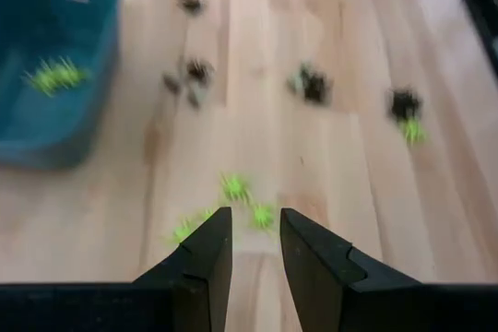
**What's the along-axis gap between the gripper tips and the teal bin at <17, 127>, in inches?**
It's 4.9 in.

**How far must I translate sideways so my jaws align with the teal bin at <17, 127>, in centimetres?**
Best guess: 17.2 cm left.

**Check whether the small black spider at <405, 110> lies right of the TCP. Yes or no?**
Yes.

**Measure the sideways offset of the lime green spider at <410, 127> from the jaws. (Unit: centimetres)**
16.7 cm right, more or less.

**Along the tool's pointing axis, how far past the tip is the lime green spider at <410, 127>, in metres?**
Approximately 0.193 m.

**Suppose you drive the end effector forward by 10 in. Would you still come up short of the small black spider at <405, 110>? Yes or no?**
No.

